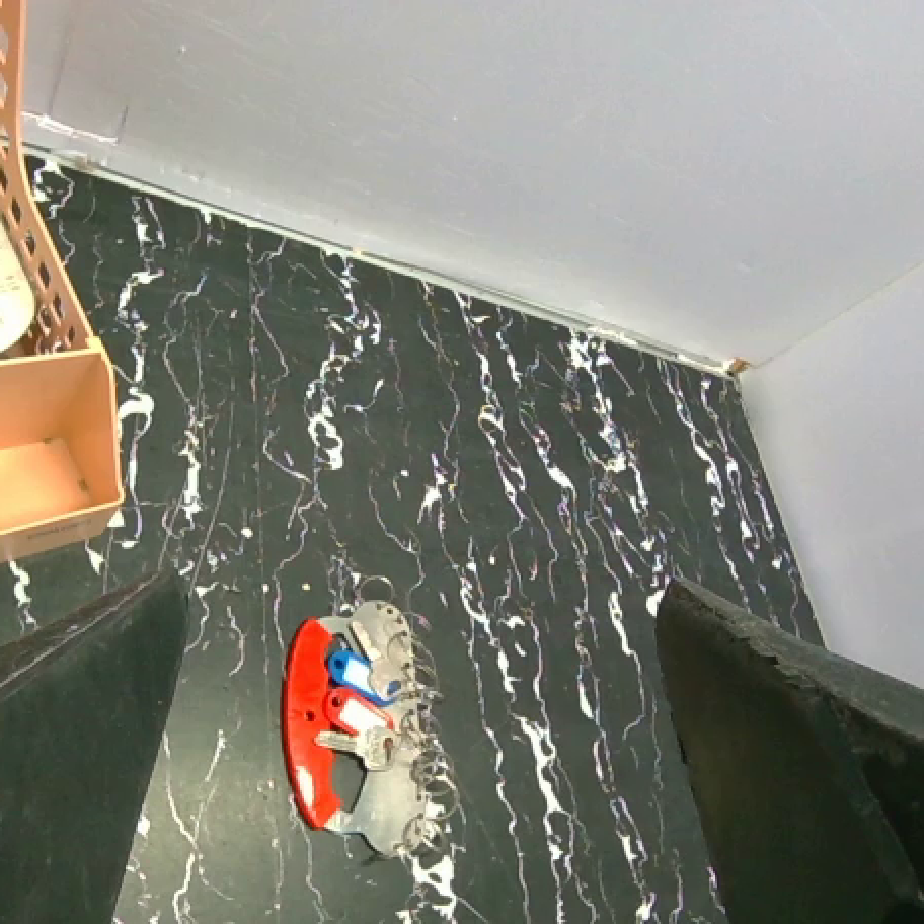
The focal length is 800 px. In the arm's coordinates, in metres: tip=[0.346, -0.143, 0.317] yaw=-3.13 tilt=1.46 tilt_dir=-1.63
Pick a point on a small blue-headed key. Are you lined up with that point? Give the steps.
Small blue-headed key: pixel (349, 669)
Spot straight below the gripper: (60, 822)
Offset right in the picture ≈ 0.140 m
Offset up in the picture ≈ 0.100 m
Picture right, in the arm's axes = (cos(yaw), sin(yaw)) = (cos(-3.13), sin(-3.13)) = (-1.000, -0.012)
Picture up, in the arm's axes = (-sin(yaw), cos(yaw)) = (0.012, -1.000)
Move = offset right × picture right + offset up × picture up = 0.140 × (-1.000, -0.012) + 0.100 × (0.012, -1.000) = (-0.139, -0.102) m
Target = tip + move = (0.346, -0.143) + (-0.139, -0.102) = (0.207, -0.245) m
Distance to move = √((-0.139)² + (-0.102)²) = 0.172 m
Lined up (within 0.02 m)? 0.172 ≥ 0.02, so no
